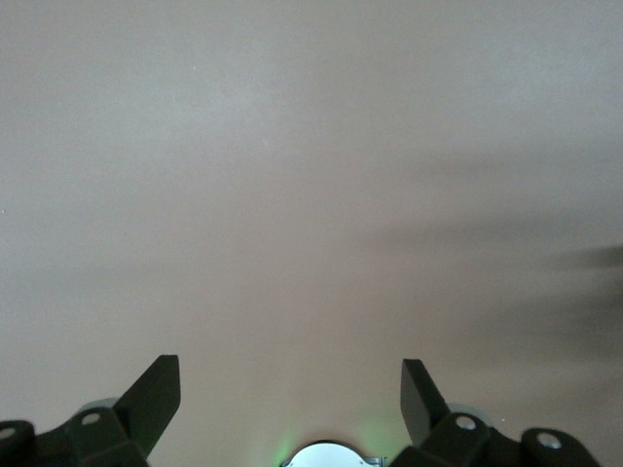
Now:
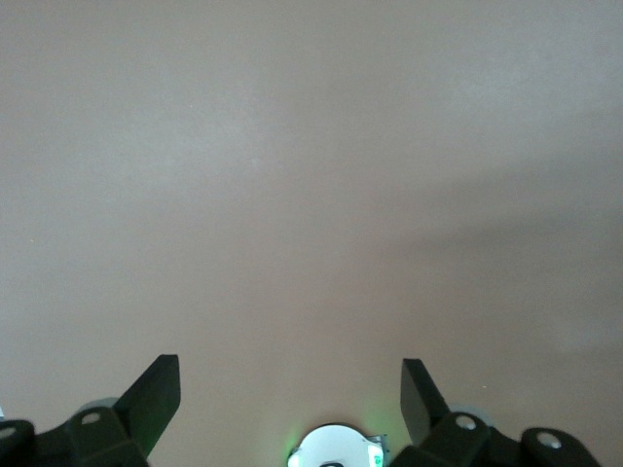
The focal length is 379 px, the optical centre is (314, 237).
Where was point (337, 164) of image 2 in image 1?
[363, 154]
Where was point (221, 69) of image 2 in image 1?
[233, 25]
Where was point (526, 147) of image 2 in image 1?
[594, 154]
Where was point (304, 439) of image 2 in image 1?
[296, 454]
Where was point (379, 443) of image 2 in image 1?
[377, 464]
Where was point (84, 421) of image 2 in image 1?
on the gripper
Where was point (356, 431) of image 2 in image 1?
[354, 451]
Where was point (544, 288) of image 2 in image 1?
[588, 320]
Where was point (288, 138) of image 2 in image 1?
[308, 118]
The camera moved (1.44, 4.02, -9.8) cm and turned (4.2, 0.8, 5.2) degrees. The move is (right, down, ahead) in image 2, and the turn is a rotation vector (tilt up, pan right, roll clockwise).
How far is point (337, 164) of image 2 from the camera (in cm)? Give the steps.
In image 1: (363, 154)
Lens distortion: small
With the camera's turn undone = (363, 154) rotated by (-4.2, -0.8, -5.2) degrees = (351, 179)
Parallax in y = 179 - 164 = 15 px
Pixels from centre = 179 - 237 = -58 px
Depth = (focal length × move down - pixels from centre × move ahead) / parallax = (379 × 4.02 - (-58) × (-9.8)) / 15 = (1523.58 - 568.4) / 15 = 955.18 / 15 = 63.7 cm
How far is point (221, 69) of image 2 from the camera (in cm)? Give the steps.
In image 1: (233, 25)
Lens distortion: small
With the camera's turn undone = (233, 25) rotated by (-4.2, -0.8, -5.2) degrees = (213, 67)
Parallax in x = 213 - 221 = -8 px, too small to triangulate
Depth by eye ≈ 61.4 cm
